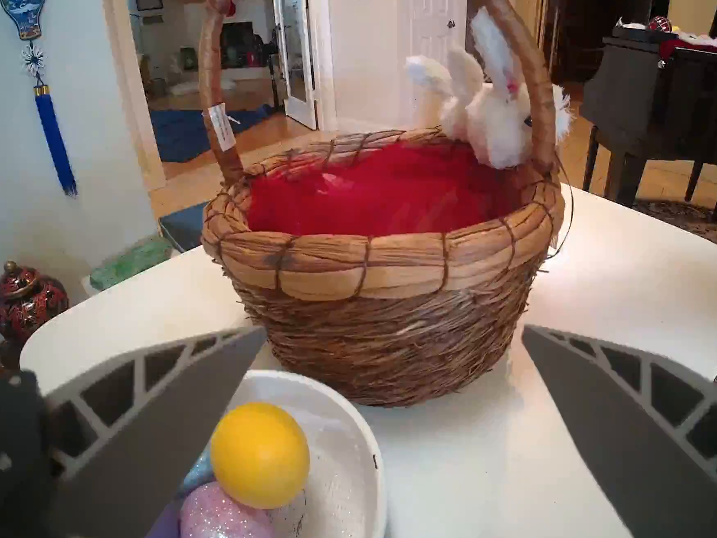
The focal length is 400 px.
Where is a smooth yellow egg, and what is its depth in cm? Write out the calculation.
Pixel: (260, 451)
Edge pixels: (249, 402), (270, 508)
Size in the image = √((270 − 249)² + (508 − 402)²) = 108 px
Physical size ≈ 4.4 cm
Distance = focal length × physical size / size in the image = 400 × 4.4 / 108 = 16.3 cm
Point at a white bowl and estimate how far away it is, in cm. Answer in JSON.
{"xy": [333, 527], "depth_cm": 17.9}
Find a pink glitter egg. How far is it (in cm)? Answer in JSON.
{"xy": [227, 536], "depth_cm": 13.9}
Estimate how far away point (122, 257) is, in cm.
121.9
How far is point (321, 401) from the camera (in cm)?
20.4
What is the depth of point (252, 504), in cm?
14.4
